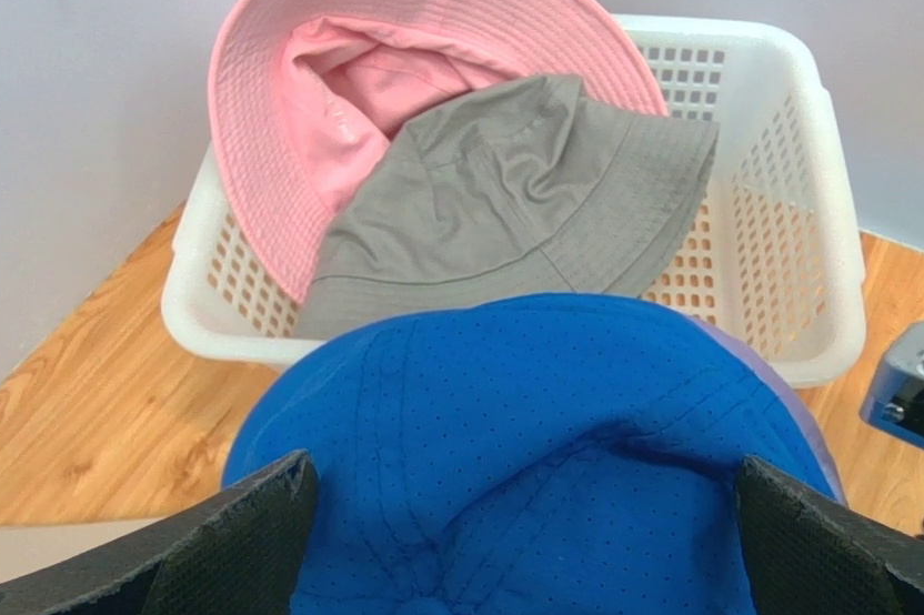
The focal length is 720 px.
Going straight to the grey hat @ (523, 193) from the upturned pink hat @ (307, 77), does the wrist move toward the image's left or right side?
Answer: right
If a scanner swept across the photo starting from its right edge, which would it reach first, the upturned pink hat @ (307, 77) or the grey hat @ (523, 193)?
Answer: the grey hat
